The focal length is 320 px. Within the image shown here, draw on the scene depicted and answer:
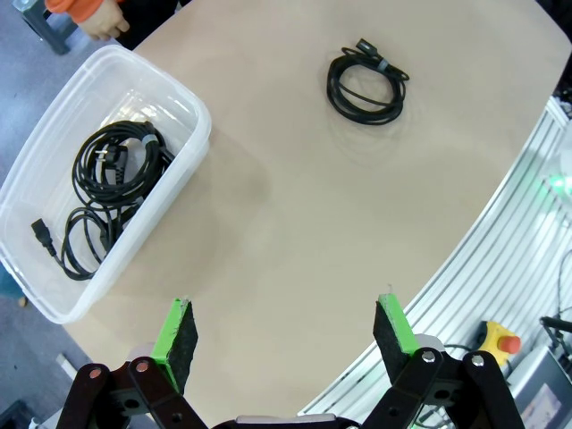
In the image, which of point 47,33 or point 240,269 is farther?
point 47,33

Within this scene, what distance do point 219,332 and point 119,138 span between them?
312 millimetres

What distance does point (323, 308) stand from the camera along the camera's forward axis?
0.441 meters

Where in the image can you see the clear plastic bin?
(183,99)

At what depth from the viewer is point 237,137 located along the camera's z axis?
17.74 inches

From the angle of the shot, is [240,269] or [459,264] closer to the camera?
[240,269]

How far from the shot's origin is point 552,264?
23.65 inches

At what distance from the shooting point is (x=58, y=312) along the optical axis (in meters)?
0.329

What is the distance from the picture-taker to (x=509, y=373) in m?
0.586

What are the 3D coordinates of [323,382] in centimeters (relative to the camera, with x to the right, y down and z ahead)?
(5.8, 23.9, 43.5)

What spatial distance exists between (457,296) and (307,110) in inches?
18.67

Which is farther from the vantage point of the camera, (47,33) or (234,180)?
(47,33)

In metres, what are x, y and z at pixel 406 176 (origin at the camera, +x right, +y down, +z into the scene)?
(0.179, -0.064, 0.452)

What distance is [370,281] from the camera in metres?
0.444

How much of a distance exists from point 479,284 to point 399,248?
12.00 inches

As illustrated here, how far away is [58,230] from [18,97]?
168.0 cm

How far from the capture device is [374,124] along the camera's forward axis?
0.444m

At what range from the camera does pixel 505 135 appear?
1.506ft
